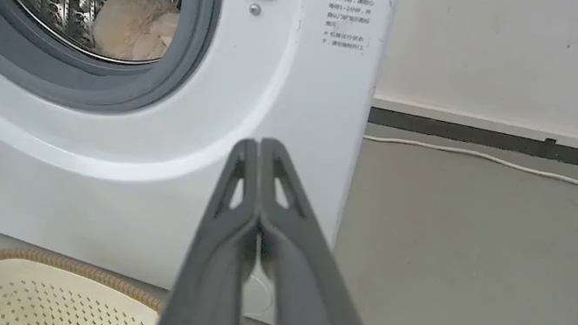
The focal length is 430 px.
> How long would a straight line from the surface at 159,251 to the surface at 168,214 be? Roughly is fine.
Taking depth into account, the surface at 159,251 and the surface at 168,214 are 8cm apart.
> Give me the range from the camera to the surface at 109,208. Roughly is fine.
The range from the camera to the surface at 109,208 is 51cm.
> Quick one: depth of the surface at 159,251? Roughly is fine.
In camera coordinates, the surface at 159,251 has a depth of 55cm.
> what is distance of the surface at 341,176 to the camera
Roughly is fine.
Seen from the camera, the surface at 341,176 lies at a depth of 39cm.
